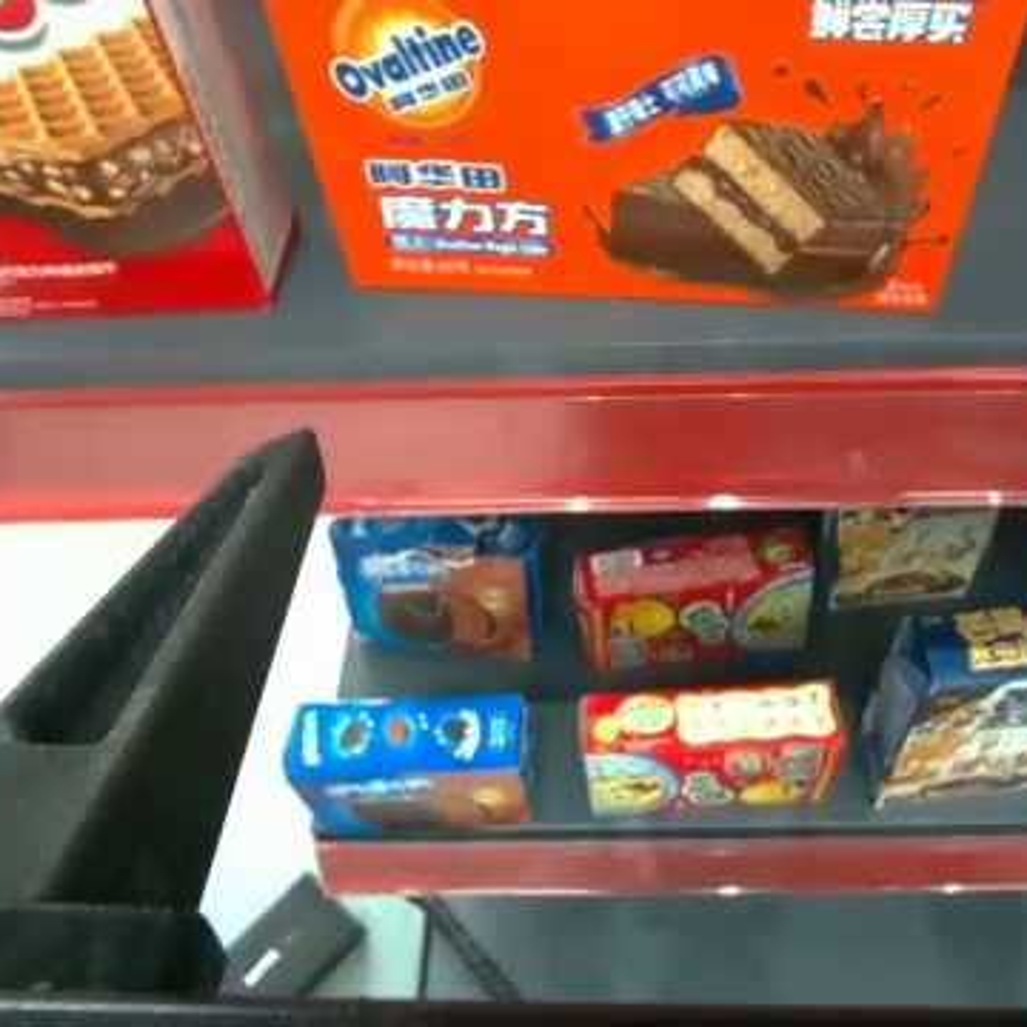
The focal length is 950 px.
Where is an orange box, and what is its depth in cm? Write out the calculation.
Pixel: (651, 146)
Edges: (318, 155), (982, 155)
Apparent size = 982 - 318 = 664 px
Physical size ≈ 14.9 cm
Distance = focal length · physical size / apparent size = 950 · 14.9 / 664 = 21.3 cm
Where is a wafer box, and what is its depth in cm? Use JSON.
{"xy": [44, 124], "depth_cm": 20.7}
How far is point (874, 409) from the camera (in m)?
0.237
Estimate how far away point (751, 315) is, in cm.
23.9
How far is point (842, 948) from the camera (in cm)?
88.2
